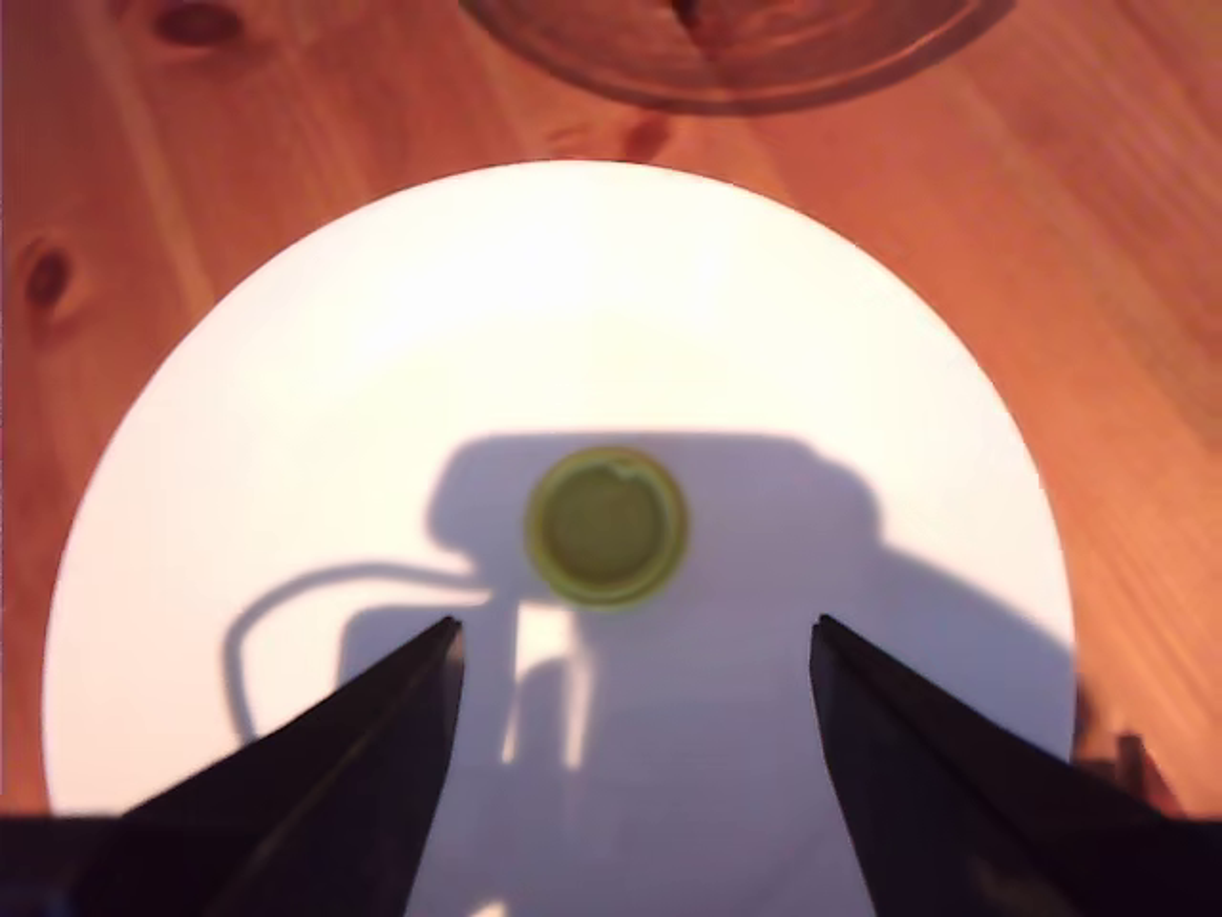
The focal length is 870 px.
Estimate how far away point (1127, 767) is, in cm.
17.3
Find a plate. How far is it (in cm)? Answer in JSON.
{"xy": [289, 383], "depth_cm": 19.6}
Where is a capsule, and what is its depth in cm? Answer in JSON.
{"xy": [606, 526], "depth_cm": 18.0}
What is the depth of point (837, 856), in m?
0.17
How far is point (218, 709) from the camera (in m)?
0.18
